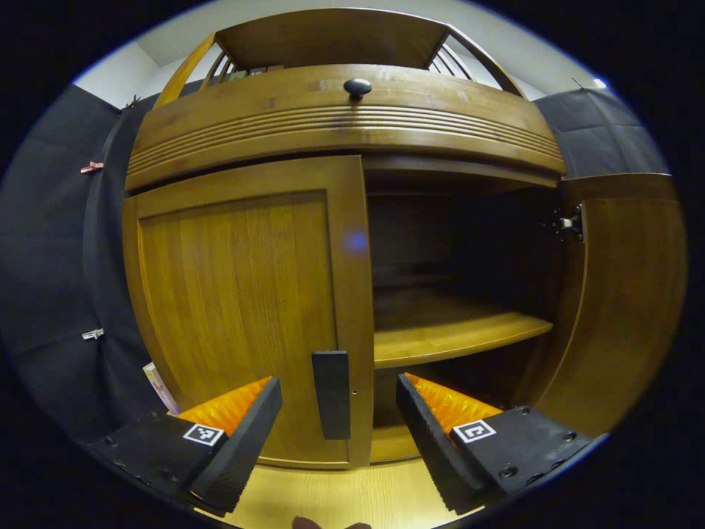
The 3D distance between the spot at (265, 347) and the bare shelf at (455, 342) comes to 217 mm.
The 3D distance between the shoe cabinet at (337, 125) and the spot at (435, 122) comes to 102 mm.
The 3D distance between the spot at (377, 435) and the spot at (253, 366) comes to 343 mm.
The 3D distance between the spot at (280, 333) and the spot at (324, 337) comes to 45 mm.
Looking through the camera, the bare shelf at (455, 342) is about 249 mm away.
Of the two, the spot at (435, 122) and the spot at (377, 435), the farther is the spot at (377, 435).
Given the shoe cabinet at (337, 125) and the spot at (253, 366), the farther one from the lens is the spot at (253, 366).
The distance from the camera to the spot at (265, 347) is 219 mm.
